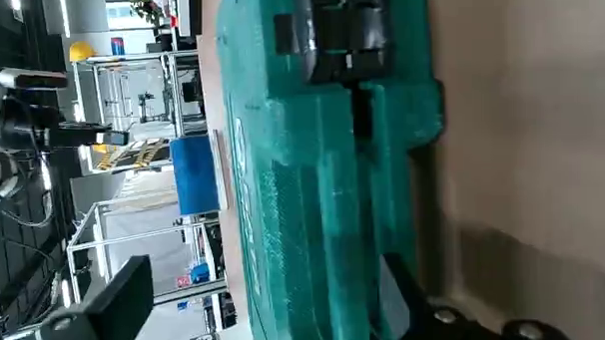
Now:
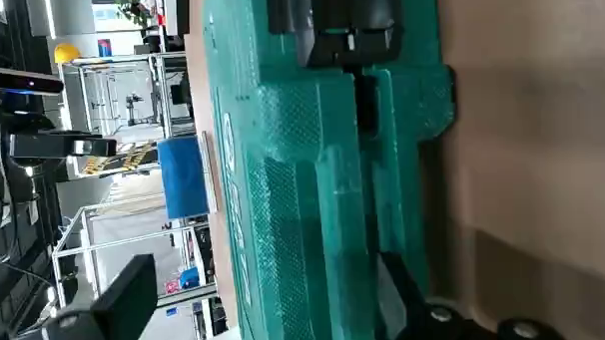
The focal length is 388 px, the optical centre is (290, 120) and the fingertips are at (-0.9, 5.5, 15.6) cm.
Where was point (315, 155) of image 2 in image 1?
[317, 160]
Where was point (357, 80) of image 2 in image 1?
[354, 93]
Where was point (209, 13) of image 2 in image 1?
[222, 25]
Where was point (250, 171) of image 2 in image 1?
[259, 173]
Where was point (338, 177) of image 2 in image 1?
[336, 180]
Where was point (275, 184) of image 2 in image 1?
[281, 185]
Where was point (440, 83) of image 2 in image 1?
[429, 95]
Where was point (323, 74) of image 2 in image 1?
[324, 89]
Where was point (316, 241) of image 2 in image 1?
[317, 236]
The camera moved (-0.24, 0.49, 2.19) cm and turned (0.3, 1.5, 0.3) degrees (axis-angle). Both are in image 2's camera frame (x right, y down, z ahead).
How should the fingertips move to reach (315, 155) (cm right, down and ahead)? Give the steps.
Same point in image 1: (317, 160)
Lens distortion: small
Corrected for the turn = (317, 160) rotated by (-0.3, -1.5, -0.3) degrees = (307, 162)
Parallax in x = 307 - 315 = -8 px, too small to triangulate
Depth by eye ≈ 15.0 cm
Right of the camera = (x - centre x) * depth / focal length = (315 - 290) * 15.0 / 388 = 1.0 cm
Down from the camera = (y - centre y) * depth / focal length = (155 - 120) * 15.0 / 388 = 1.4 cm
From the fingertips = (right, down, depth) - fingertips = (1.0, 1.4, 15.0) - (-0.9, 5.5, 15.6) = (1.9, -4.1, -0.6) cm
If I closed now, would that point be between the fingertips? no
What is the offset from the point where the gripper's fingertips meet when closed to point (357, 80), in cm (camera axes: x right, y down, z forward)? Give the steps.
Same point in image 1: (354, 93)
Lens distortion: small
Corrected for the turn = (354, 93) rotated by (-0.3, -1.5, -0.3) degrees = (343, 95)
Parallax in y = 95 - 80 = 15 px
Pixels from centre = 95 - 120 = -25 px
Depth = (focal length * move down - pixels from centre * move ahead) / parallax = (388 * 0.49 - (-25) * 2.19) / 15 = (190.12 - (-54.75)) / 15 = 244.87 / 15 = 16.3 cm
Right of the camera = (x - centre x) * depth / focal length = (357 - 290) * 16.3 / 388 = 2.8 cm
Down from the camera = (y - centre y) * depth / focal length = (80 - 120) * 16.3 / 388 = -1.7 cm
From the fingertips = (right, down, depth) - fingertips = (2.8, -1.7, 16.3) - (-0.9, 5.5, 15.6) = (3.7, -7.2, 0.7) cm
If I closed now, would that point be between the fingertips? no
